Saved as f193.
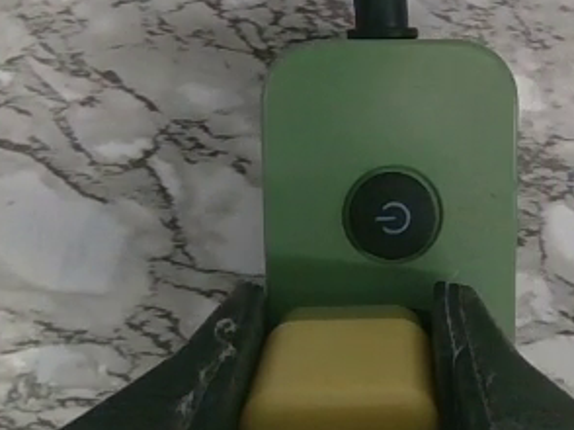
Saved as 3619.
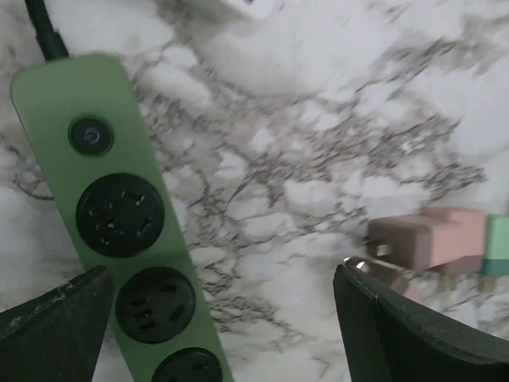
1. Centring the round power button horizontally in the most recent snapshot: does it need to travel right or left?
right
